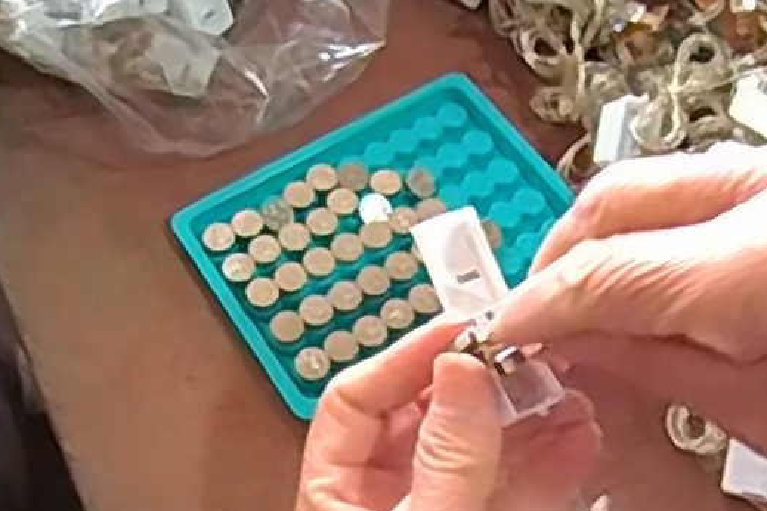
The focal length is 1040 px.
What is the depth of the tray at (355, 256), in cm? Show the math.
Edges: (232, 326), (522, 136)
Physical span ≈ 12.6 cm
Span in pixels = √((522 − 232)² + (326 − 136)²) = 347 px
Depth = focal length × physical span / span in pixels = 1040 × 12.6 / 347 = 37.8 cm
